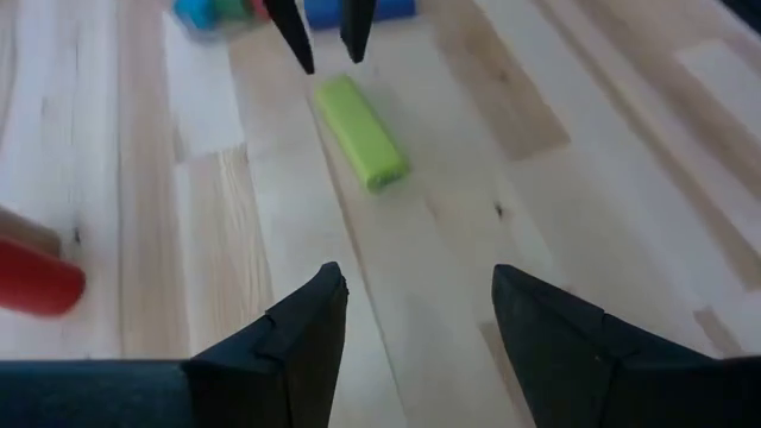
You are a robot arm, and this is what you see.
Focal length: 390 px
side offset from the fingertips to the red block at (36, 285): Left by 6.8 inches.
the red block at (36, 285) above/below tool axis (wrist cam): Down by 1.4 inches.
gripper advance needed to reach the red block at (36, 285): 2.3 inches.
